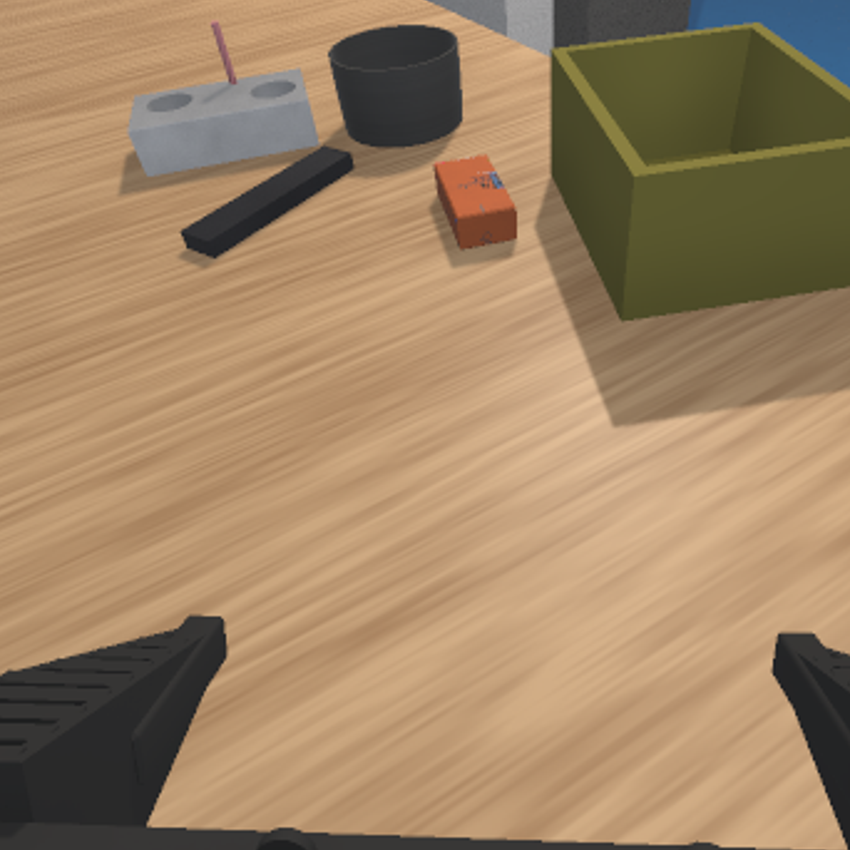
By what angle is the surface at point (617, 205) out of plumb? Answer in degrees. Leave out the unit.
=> 0
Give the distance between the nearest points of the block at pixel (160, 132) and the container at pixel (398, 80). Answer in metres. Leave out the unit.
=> 0.016
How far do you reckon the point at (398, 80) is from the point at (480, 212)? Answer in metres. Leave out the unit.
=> 0.114
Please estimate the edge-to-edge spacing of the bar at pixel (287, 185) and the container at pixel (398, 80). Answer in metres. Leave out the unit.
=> 0.024
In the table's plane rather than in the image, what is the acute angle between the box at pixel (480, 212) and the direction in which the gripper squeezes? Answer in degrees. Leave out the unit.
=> 75
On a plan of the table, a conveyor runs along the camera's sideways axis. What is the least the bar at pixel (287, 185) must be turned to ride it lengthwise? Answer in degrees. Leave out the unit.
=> 53
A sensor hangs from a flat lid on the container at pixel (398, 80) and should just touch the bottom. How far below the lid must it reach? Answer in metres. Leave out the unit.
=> 0.036
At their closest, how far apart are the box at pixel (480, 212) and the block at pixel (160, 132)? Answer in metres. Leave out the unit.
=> 0.096
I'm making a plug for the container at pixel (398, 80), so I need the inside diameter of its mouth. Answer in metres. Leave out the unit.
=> 0.067
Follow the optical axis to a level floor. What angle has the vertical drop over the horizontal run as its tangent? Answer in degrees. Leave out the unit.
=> 45
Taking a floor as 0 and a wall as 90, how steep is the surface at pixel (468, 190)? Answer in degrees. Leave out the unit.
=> 0
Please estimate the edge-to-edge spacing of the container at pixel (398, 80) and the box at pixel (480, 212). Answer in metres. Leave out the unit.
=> 0.058
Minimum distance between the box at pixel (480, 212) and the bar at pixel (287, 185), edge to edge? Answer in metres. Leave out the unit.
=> 0.057
